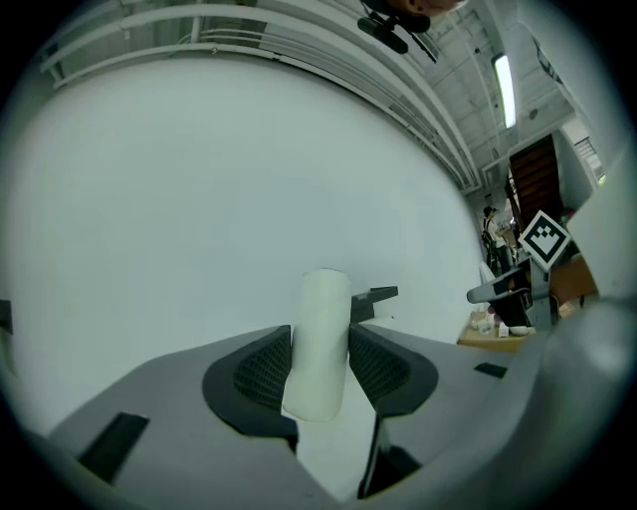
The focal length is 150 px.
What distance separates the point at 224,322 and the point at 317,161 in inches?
20.87

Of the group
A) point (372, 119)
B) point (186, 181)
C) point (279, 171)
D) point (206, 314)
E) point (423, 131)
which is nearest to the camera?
point (206, 314)

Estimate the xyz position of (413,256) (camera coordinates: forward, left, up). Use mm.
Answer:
(589, -406, -16)

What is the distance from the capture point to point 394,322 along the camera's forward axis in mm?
444

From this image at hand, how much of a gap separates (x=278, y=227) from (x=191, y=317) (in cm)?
26.4

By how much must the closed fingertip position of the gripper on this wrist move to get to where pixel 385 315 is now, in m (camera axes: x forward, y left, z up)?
(0.323, -0.201, -0.145)

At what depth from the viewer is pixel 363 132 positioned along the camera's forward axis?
0.736 meters

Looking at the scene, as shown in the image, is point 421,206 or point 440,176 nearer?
point 421,206

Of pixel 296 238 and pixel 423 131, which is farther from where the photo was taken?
pixel 423 131

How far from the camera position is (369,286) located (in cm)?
42.8

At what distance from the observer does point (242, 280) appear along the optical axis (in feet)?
0.930

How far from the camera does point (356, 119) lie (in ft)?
2.548

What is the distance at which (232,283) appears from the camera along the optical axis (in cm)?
27.4

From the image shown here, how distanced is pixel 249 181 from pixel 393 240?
1.715ft

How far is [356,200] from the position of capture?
1.647 feet

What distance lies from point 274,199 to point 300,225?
94 mm

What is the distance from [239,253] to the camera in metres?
0.294

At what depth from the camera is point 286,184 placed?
38.9 centimetres

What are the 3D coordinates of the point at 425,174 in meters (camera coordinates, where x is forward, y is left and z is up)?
(1.085, -0.940, 0.693)

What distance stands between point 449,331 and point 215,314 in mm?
1098

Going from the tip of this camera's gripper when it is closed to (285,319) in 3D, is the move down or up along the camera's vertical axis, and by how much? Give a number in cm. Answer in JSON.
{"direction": "down", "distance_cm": 8.9}

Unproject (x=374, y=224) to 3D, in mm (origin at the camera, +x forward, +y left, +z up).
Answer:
(511, -195, 100)

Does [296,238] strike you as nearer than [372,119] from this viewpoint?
Yes

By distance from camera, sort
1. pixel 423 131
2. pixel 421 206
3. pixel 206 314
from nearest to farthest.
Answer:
pixel 206 314
pixel 421 206
pixel 423 131

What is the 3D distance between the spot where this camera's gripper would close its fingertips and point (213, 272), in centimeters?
26.6

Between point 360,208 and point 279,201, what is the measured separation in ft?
0.922

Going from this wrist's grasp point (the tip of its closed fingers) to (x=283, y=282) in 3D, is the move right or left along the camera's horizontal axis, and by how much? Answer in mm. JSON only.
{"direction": "left", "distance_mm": 88}
